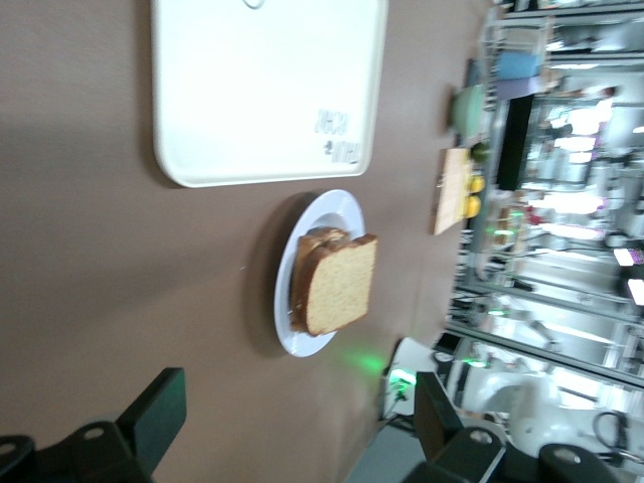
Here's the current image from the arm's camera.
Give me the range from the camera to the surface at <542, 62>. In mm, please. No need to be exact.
The surface at <542, 62> sits about 1141 mm away.
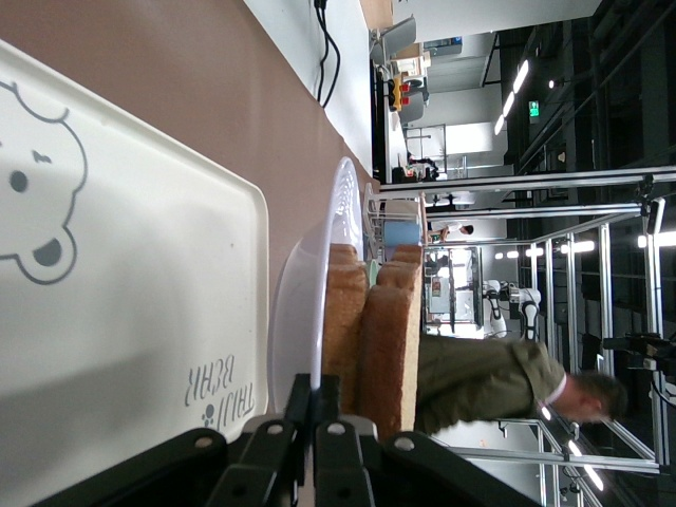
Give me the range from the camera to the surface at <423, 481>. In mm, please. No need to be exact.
The surface at <423, 481> sits about 99 mm away.
